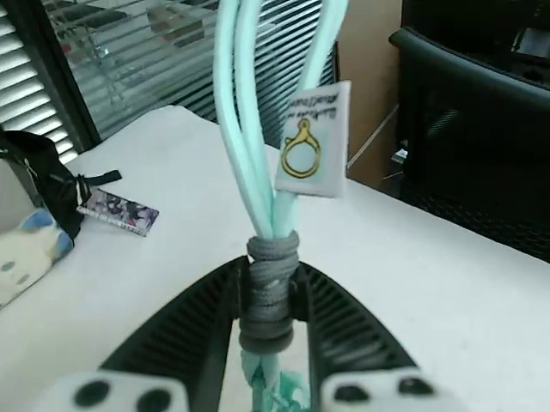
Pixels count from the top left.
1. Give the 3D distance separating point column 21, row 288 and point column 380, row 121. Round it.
roughly 121 cm
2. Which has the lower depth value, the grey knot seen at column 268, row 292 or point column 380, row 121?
the grey knot seen at column 268, row 292
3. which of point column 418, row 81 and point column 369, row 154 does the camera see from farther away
point column 369, row 154
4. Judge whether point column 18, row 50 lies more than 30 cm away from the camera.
yep
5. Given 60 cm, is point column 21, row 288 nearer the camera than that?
yep
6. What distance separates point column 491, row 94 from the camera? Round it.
roughly 45 cm
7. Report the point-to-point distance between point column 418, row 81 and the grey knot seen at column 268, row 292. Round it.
roughly 49 cm
